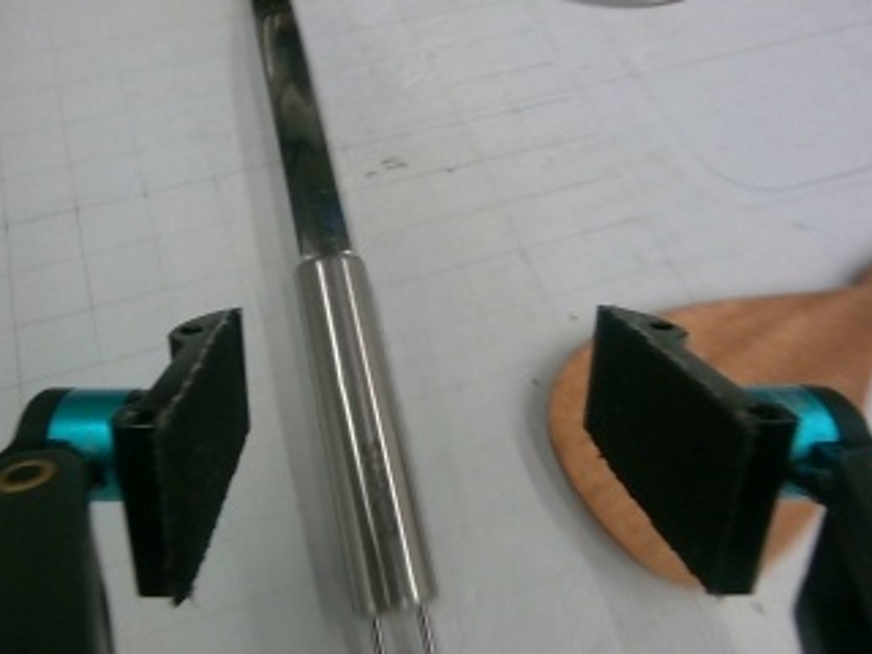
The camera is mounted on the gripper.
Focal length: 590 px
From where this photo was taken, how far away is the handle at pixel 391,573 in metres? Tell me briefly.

Looks like 0.149 metres.

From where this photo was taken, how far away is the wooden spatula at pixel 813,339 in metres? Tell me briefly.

Looks like 0.187 metres.

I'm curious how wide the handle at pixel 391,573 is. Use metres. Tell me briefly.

Something like 0.020 metres.

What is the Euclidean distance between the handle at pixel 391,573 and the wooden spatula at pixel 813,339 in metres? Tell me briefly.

Roughly 0.153 metres in a straight line.

